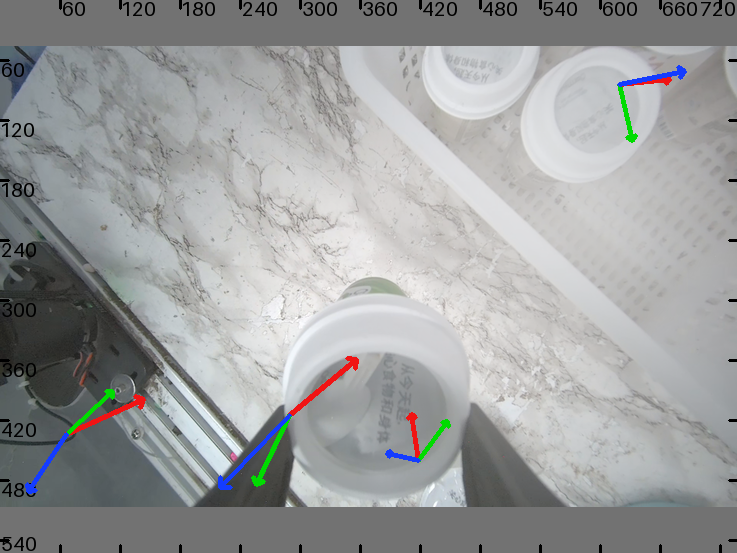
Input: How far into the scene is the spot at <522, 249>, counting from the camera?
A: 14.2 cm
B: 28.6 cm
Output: A: 14.2 cm
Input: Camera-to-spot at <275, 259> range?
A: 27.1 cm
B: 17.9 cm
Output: A: 27.1 cm
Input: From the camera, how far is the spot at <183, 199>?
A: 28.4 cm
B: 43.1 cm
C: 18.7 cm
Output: A: 28.4 cm
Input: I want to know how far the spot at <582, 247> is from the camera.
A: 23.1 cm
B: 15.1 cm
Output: A: 23.1 cm
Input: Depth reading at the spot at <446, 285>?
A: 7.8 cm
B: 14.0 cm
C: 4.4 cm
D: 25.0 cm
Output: D: 25.0 cm
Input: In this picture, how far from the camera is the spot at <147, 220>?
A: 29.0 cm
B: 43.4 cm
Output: A: 29.0 cm
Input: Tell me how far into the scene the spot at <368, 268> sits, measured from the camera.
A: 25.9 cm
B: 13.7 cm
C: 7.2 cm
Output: A: 25.9 cm
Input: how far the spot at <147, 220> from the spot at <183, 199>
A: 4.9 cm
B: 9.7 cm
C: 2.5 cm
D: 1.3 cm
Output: A: 4.9 cm
